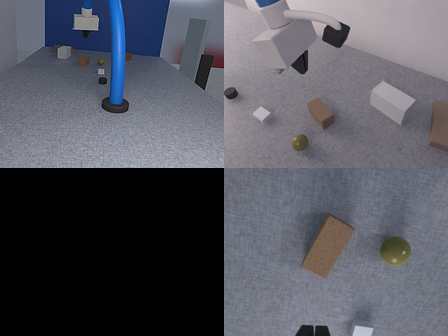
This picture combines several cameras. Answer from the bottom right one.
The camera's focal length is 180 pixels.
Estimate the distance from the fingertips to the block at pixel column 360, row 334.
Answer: ~193 mm
